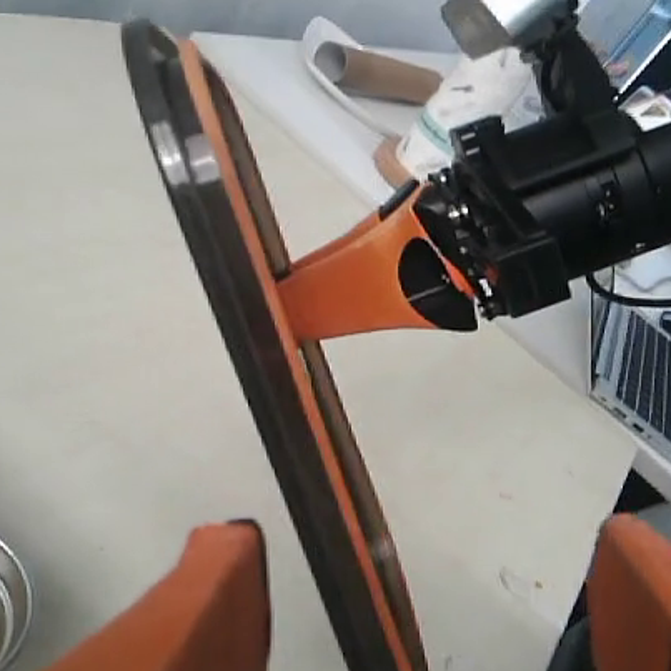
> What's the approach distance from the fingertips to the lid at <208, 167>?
5.2 centimetres
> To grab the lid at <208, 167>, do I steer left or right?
left
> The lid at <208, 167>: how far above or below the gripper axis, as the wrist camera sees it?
up by 5.2 centimetres
